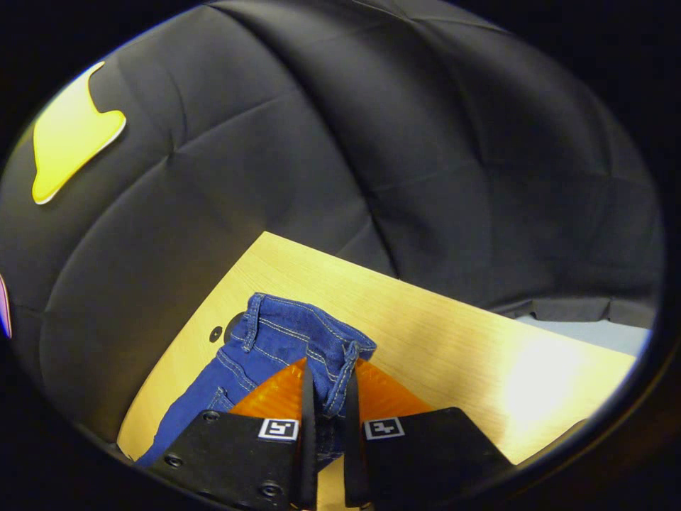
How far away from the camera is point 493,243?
484 millimetres

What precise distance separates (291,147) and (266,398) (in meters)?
0.447

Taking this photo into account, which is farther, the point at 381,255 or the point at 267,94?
the point at 381,255

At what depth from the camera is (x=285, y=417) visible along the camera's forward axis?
67 mm

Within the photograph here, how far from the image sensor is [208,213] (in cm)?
30.3

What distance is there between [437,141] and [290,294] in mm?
410

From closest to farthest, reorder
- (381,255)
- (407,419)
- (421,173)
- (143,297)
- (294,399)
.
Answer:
1. (407,419)
2. (294,399)
3. (143,297)
4. (421,173)
5. (381,255)

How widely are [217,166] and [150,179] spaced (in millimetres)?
113

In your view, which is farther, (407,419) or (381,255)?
(381,255)

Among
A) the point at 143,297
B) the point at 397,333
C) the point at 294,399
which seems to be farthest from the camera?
the point at 143,297

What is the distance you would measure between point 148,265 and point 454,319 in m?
0.373

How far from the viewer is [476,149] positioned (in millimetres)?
341

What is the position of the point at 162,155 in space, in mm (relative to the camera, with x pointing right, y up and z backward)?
(-247, 166, -216)

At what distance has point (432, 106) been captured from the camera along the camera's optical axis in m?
0.310

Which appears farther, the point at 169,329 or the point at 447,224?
the point at 447,224

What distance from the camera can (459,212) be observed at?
46.7 centimetres

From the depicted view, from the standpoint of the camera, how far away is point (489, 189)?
0.390 meters

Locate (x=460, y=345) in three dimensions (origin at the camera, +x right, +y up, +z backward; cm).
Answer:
(8.6, -7.1, -13.2)

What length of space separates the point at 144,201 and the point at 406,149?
470mm

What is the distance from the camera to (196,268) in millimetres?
305

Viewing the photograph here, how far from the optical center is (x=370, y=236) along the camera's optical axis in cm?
65.0

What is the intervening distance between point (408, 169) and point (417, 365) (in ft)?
1.407

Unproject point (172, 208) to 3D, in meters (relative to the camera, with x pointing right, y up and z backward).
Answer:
(-0.238, 0.079, -0.251)
